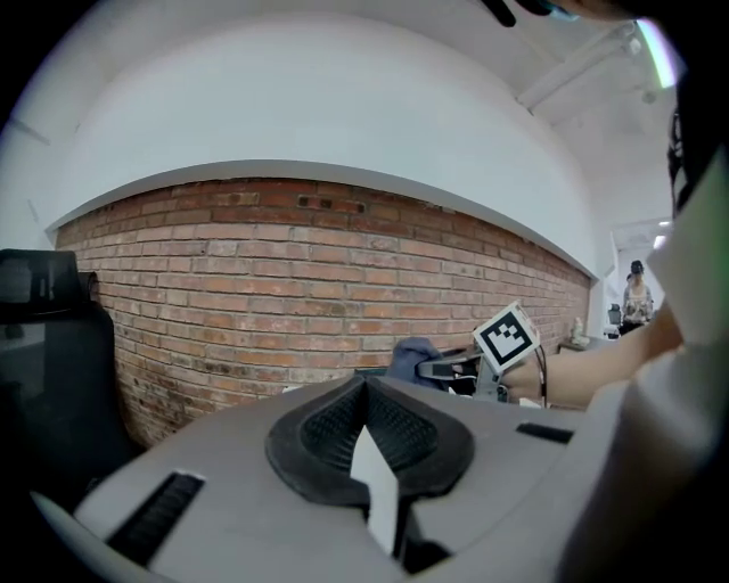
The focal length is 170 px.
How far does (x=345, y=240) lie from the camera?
0.557m

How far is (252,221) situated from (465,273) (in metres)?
0.833

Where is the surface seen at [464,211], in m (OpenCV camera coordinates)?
(0.396, -0.318, 0.587)

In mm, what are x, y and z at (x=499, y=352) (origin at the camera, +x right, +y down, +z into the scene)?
(172, 78, 178)

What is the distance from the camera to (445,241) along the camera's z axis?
640mm

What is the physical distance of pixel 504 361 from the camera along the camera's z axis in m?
0.172

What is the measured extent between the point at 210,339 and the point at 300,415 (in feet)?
2.157

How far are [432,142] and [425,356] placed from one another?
2.135 feet

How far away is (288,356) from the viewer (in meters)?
0.526

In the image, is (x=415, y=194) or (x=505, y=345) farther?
(x=415, y=194)

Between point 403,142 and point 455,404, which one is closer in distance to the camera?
point 455,404

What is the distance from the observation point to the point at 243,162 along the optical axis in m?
0.355

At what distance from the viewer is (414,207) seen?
0.606 m

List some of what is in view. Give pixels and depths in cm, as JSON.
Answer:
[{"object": "cloth", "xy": [411, 355], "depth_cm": 28.2}]

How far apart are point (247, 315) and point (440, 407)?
1.958ft

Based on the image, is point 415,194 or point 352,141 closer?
point 352,141

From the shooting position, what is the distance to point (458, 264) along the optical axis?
2.150ft

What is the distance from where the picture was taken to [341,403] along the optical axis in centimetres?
8.0
